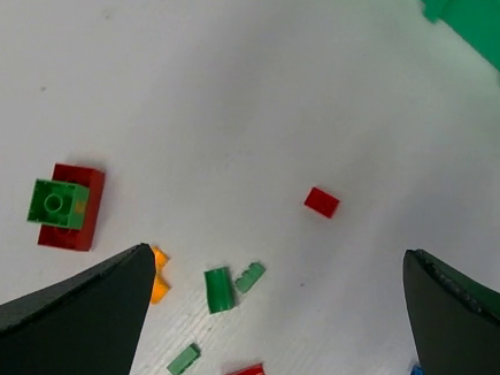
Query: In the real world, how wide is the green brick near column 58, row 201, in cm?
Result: around 3.6 centimeters
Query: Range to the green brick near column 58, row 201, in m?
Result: around 0.328 meters
